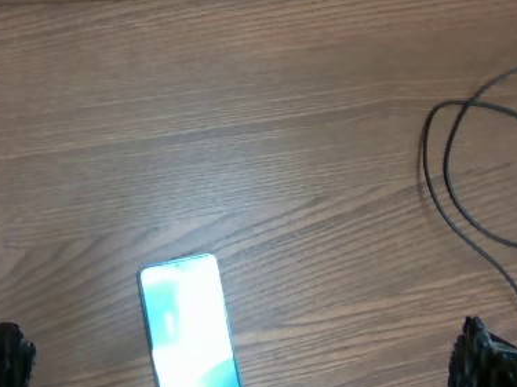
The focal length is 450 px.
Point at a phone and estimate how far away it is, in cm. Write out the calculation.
Location: (182, 294)
Edges: (152, 353), (230, 339)
Apparent size = sqrt((230 - 152)**2 + (353 - 339)**2) = 79 px
Real size ~ 7.4 cm
Depth = focal length * real size / apparent size = 450 * 7.4 / 79 = 42.2 cm
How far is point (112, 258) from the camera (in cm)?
43.0
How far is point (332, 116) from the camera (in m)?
0.525
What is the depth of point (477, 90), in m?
0.588
